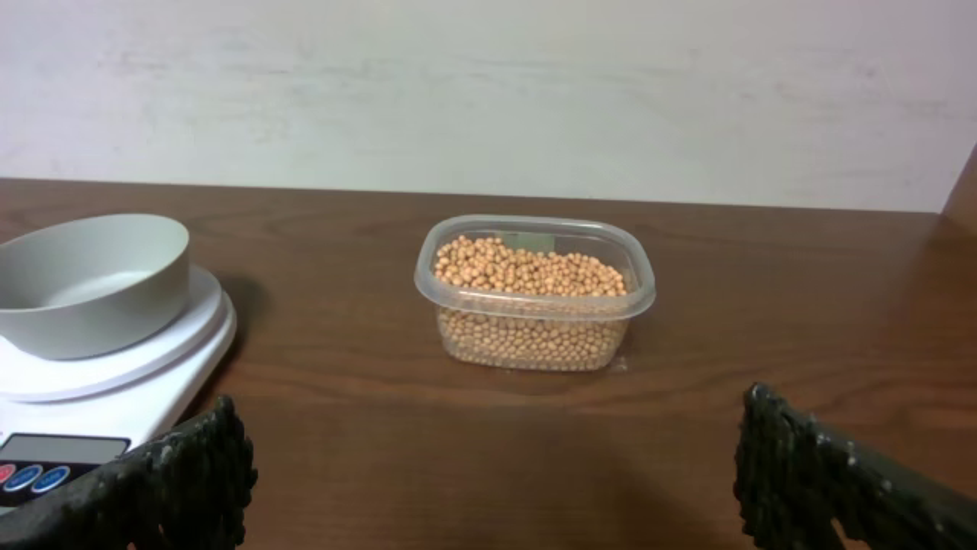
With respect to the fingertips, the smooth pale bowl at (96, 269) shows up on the left side of the frame.
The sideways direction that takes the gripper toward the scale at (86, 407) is left.
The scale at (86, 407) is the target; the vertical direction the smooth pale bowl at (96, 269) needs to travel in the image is down.
